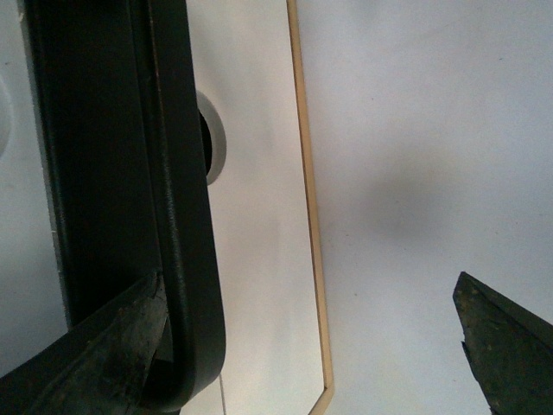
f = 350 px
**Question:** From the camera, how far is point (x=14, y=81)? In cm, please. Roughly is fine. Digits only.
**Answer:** 8

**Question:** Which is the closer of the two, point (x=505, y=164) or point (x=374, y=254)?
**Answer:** point (x=505, y=164)

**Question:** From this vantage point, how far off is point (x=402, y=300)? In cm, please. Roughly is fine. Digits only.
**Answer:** 22

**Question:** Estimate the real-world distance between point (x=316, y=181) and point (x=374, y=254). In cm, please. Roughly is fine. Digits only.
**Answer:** 6

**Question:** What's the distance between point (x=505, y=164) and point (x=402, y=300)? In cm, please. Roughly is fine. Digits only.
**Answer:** 10

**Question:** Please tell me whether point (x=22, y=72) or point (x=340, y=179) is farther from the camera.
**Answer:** point (x=340, y=179)

